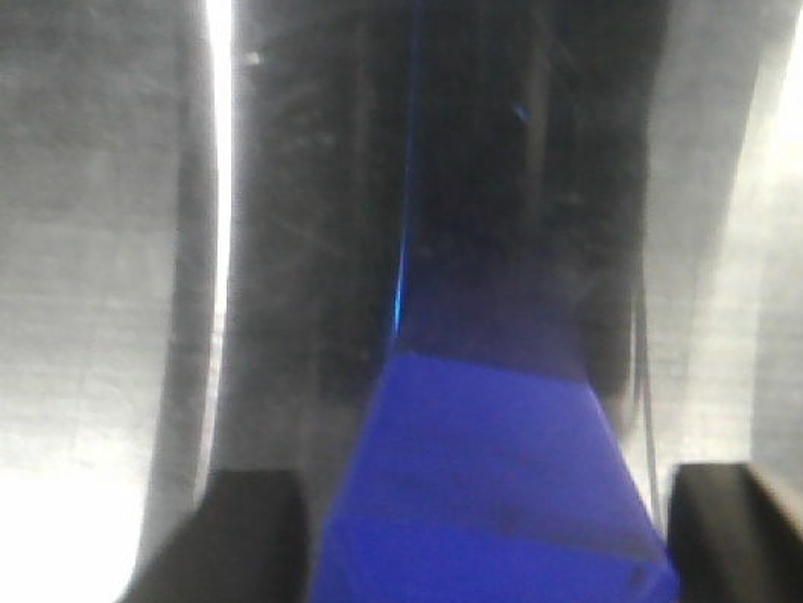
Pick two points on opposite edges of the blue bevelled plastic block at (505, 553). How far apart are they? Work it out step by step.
True size ≈ 4.3 cm
Opposite edges: (327, 522), (676, 583)
Apparent size = √((676 - 327)² + (583 - 522)²) = 354 px
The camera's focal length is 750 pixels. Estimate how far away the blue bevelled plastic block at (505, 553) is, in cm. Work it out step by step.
Distance from the camera = focal length × true size / apparent size = 750 × 4.3 / 354 = 9.1 cm
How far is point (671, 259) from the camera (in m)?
0.153
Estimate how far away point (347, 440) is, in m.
0.160
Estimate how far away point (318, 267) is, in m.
0.152
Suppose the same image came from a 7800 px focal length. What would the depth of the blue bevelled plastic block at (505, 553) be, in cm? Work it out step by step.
Distance from the camera = focal length × true size / apparent size = 7800 × 4.3 / 354 = 94.7 cm
